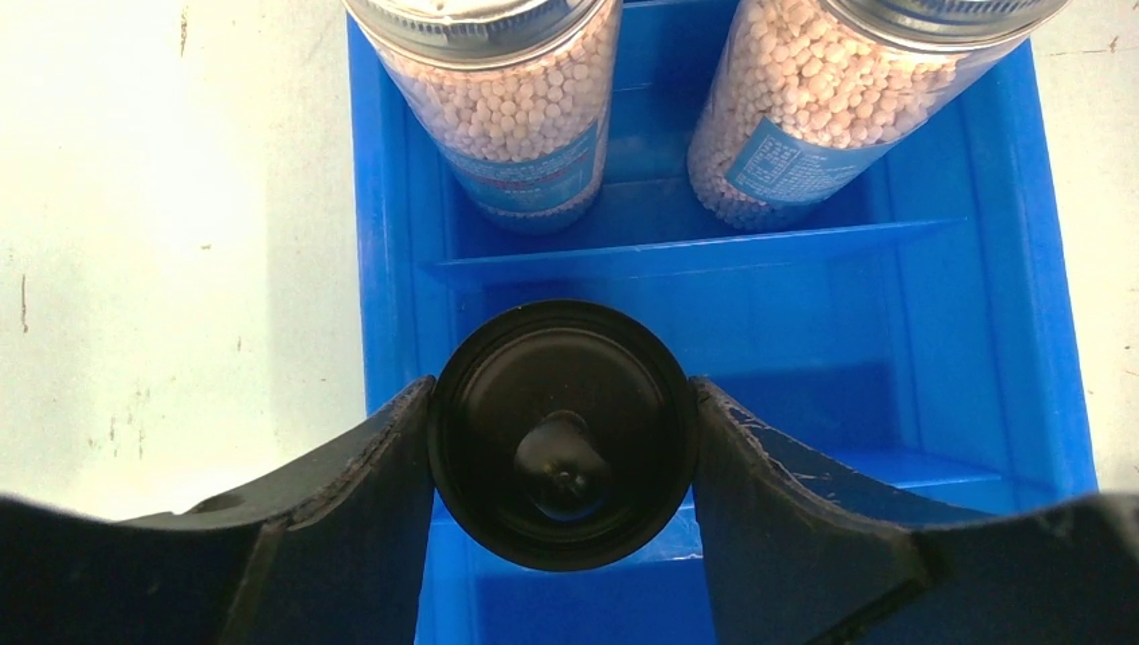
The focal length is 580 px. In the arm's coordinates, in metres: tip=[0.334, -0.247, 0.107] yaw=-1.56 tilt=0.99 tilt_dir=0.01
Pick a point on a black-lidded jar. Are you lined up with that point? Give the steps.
Black-lidded jar: pixel (562, 450)
Going straight down, the gripper lands at: (566, 393)
Gap right in the picture ≈ 0.000 m
Gap up in the picture ≈ -0.010 m
Picture right, in the arm's axes = (cos(yaw), sin(yaw)) = (cos(-1.56), sin(-1.56)) = (0.011, -1.000)
Picture up, in the arm's axes = (-sin(yaw), cos(yaw)) = (1.000, 0.011)
Move = gap right × picture right + gap up × picture up = 0.000 × (0.011, -1.000) + (-0.010) × (1.000, 0.011) = (-0.010, 0.000) m
Target = tip + move = (0.334, -0.247) + (-0.010, 0.000) = (0.324, -0.247) m
Length of the move = √((-0.010)² + 0.000²) = 0.010 m
Lined up (within 0.02 m)? 0.010 < 0.02, so yes
